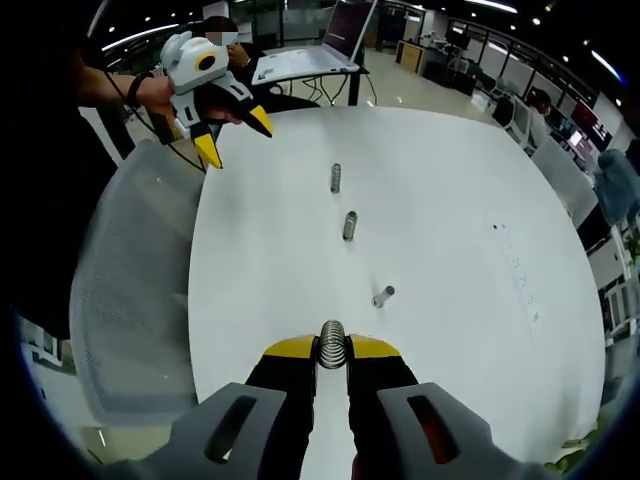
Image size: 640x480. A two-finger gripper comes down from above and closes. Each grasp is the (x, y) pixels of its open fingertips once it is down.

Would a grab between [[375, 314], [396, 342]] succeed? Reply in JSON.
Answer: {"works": false, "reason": "misses"}

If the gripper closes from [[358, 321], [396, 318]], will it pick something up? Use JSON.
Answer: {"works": false, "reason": "misses"}

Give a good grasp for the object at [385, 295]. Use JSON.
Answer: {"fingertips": [[373, 283], [392, 312]]}

